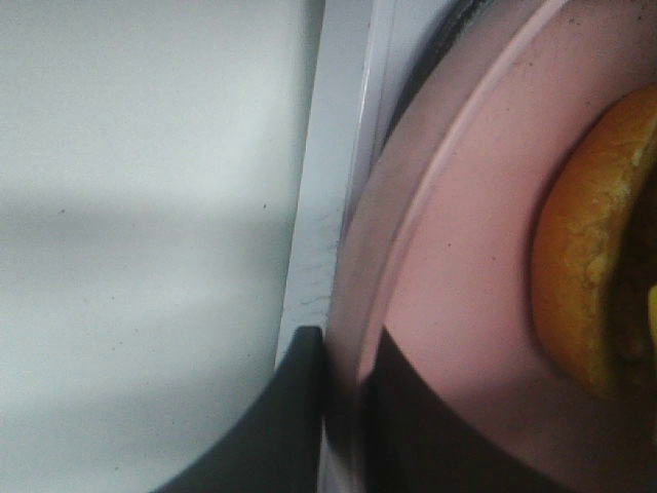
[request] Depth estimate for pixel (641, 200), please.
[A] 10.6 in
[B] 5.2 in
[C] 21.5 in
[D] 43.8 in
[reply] B
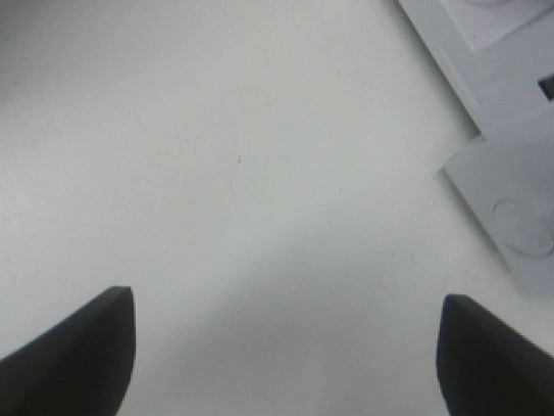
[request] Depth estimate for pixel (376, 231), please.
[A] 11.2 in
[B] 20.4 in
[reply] A
